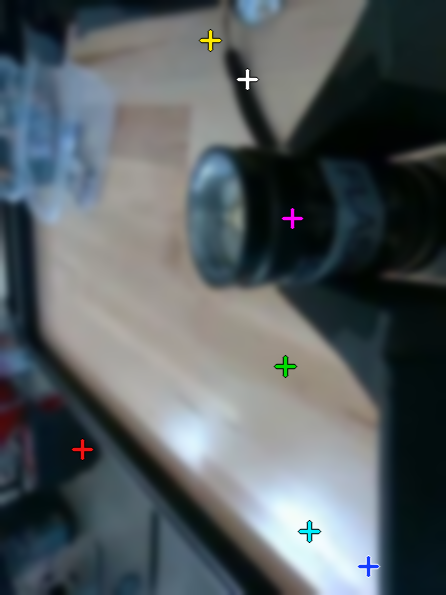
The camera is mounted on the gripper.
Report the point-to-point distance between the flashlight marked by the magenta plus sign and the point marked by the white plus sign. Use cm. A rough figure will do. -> 20cm
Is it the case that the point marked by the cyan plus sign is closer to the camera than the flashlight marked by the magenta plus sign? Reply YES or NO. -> NO
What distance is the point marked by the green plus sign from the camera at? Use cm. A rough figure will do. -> 25cm
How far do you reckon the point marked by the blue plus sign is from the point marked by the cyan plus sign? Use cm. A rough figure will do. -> 4cm
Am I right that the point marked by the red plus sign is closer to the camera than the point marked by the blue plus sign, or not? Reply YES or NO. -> NO
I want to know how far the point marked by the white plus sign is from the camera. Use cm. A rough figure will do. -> 23cm
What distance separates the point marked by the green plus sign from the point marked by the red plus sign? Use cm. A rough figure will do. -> 243cm
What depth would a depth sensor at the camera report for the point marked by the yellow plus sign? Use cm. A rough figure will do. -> 24cm
